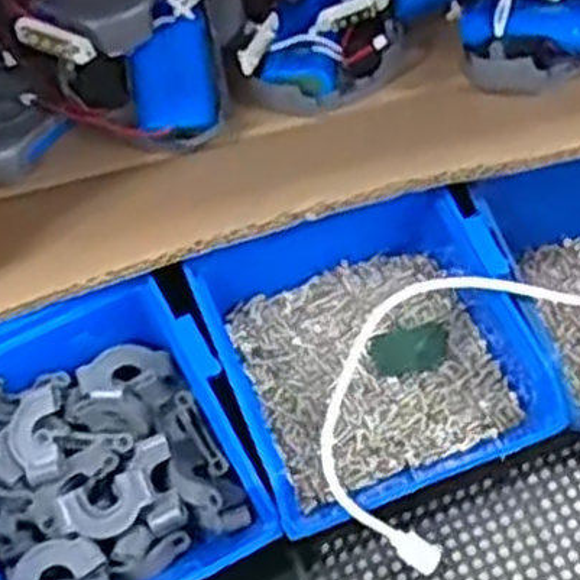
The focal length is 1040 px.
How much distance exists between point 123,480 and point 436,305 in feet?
0.498

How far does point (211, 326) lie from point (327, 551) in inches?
3.99

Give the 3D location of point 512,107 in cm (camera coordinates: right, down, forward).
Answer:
(10.7, -8.7, 49.6)

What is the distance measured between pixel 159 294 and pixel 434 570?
0.517ft

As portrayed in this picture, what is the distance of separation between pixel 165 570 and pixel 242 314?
4.54 inches

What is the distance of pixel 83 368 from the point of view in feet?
1.489

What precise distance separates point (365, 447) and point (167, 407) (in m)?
0.086

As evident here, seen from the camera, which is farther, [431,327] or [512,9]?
[512,9]

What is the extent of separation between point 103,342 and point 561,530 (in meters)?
0.208

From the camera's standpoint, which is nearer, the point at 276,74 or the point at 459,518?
the point at 459,518

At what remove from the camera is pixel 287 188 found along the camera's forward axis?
1.652ft

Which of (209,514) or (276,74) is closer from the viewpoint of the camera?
(209,514)

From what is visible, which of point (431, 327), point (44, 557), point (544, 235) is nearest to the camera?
point (44, 557)

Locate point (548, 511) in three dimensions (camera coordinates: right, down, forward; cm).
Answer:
(10.4, 8.9, 40.6)

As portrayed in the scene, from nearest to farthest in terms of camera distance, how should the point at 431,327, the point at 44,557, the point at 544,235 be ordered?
the point at 44,557 → the point at 431,327 → the point at 544,235

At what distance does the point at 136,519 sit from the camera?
413mm

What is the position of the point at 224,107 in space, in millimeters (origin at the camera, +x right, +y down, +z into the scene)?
(-32, -91, 530)

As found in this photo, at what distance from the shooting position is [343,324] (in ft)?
1.492

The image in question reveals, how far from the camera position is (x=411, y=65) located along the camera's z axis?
0.546 metres

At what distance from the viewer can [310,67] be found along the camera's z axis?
1.714ft

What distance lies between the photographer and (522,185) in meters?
0.495

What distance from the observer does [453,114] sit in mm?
507

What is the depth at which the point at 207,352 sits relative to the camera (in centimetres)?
41.1
